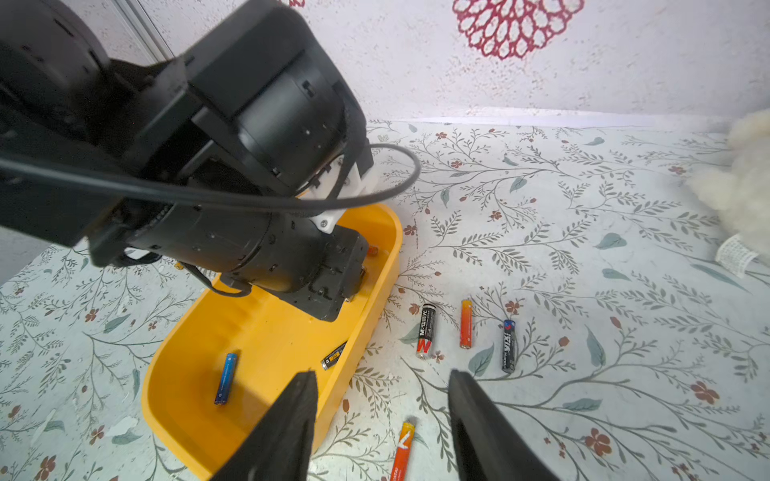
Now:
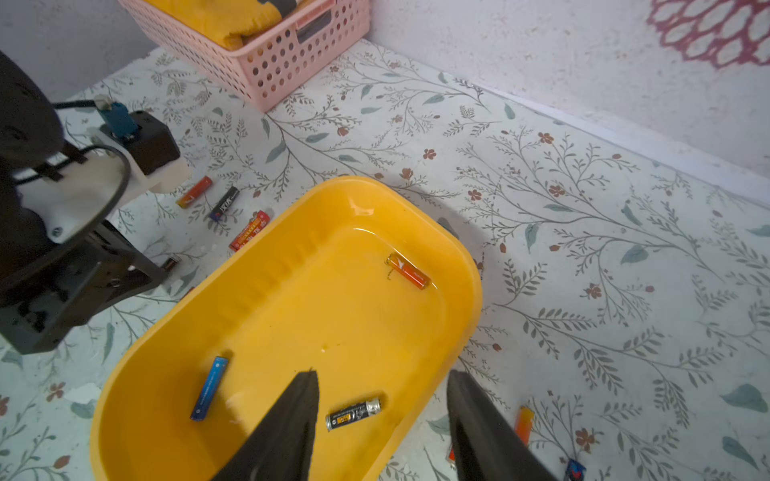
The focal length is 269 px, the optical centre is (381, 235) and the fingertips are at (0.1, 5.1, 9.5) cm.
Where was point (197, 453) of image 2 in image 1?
[227, 424]
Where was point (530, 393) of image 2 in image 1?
[468, 293]
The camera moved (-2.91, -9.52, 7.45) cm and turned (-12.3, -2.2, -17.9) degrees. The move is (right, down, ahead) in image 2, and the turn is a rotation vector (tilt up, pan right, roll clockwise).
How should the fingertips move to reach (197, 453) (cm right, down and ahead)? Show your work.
Same point in image 1: (227, 424)
Lens distortion: small
With the camera's turn undone = (227, 424) rotated by (12.3, 2.2, 17.9) degrees = (218, 300)
Disparity in y = 300 − 453 = -153 px
Pixels from centre = 300 − 235 = 65 px
Depth = (focal length × move down − pixels from centre × move ahead) ÷ disparity = (269 × (-9.52) − 65 × 7.45) ÷ (-153) = (-2560.88 − 484.25) ÷ (-153) = -3045.13 ÷ (-153) = 19.9 cm
Right of the camera ≈ -13.6 cm
Down from the camera ≈ 15.1 cm
From the fingertips = (right, down, depth) − fingertips = (-13.6, 15.1, 19.9) − (0.1, 5.1, 9.5) = (-13.7, 10.0, 10.4) cm
Would the fingertips close on that exact spot? no
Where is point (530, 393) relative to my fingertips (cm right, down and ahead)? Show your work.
Same point in image 1: (468, 293)
Lens distortion: small
With the camera's turn undone = (468, 293) rotated by (12.3, 2.2, 17.9) degrees = (464, 260)
Disparity in y = 260 − 393 = -133 px
Pixels from centre = 260 − 235 = 25 px
Depth = (focal length × move down − pixels from centre × move ahead) ÷ disparity = (269 × (-9.52) − 25 × 7.45) ÷ (-133) = (-2560.88 − 186.25) ÷ (-133) = -2747.13 ÷ (-133) = 20.7 cm
Right of the camera ≈ 11.5 cm
Down from the camera ≈ 11.3 cm
From the fingertips = (right, down, depth) − fingertips = (11.5, 11.3, 20.7) − (0.1, 5.1, 9.5) = (11.4, 6.2, 11.2) cm
Would the fingertips close on that exact spot? no
